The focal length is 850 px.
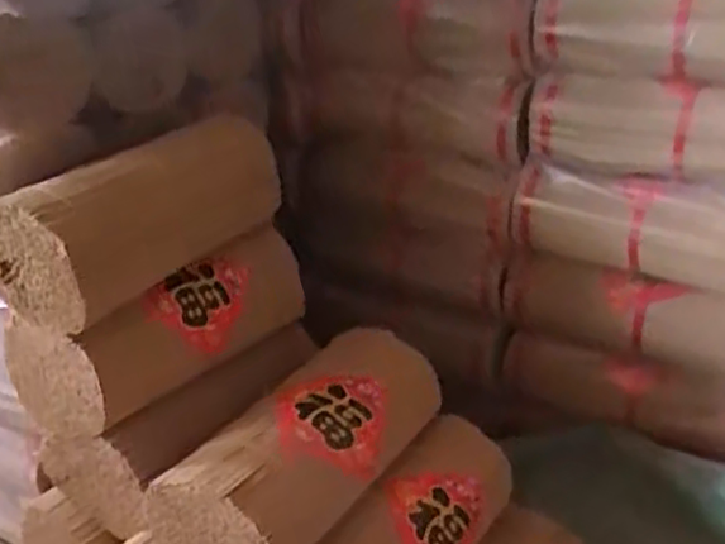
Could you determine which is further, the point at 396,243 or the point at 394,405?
the point at 396,243

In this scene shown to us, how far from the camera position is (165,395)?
2.946 ft

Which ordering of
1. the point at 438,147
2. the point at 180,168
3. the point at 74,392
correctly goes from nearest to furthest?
1. the point at 74,392
2. the point at 180,168
3. the point at 438,147

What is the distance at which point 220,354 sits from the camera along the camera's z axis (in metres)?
0.941

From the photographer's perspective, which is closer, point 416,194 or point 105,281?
point 105,281

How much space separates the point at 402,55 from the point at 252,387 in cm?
48.1

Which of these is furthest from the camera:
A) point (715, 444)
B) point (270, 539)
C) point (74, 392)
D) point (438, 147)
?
point (438, 147)

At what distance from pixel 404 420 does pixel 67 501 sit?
0.372 metres

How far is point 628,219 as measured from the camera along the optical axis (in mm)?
996

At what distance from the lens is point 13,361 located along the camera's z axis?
33.91 inches

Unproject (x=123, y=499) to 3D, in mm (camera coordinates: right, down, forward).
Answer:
(-237, 226, 832)

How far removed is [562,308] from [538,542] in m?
0.329

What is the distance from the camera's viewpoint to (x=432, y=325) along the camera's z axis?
1.266 metres

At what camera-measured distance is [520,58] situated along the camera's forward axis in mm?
1046

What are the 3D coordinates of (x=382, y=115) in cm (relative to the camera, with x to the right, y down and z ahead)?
(2.9, -22.2, 120.3)

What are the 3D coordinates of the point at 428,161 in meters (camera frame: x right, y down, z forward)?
(0.093, -0.157, 1.208)

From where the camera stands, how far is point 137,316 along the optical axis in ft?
2.779

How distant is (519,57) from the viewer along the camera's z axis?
1.046 meters

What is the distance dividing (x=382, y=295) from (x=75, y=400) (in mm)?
594

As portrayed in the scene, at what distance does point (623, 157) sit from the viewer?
38.54 inches

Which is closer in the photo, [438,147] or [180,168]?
[180,168]

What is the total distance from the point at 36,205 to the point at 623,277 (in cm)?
67.0

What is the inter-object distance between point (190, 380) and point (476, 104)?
1.680 ft
